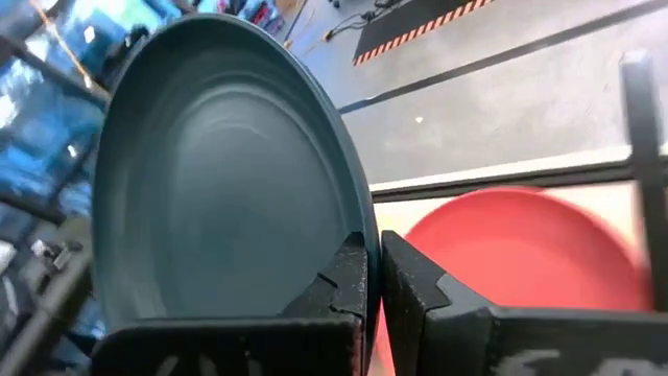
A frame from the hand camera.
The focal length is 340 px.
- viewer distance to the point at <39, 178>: 2.76 m.
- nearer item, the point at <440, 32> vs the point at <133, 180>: The point at <133, 180>.
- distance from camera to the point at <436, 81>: 1.92 m.
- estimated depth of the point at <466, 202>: 0.31 m.
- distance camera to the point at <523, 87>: 1.54 m.
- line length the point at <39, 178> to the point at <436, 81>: 3.19 m.
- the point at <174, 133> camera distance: 0.18 m.
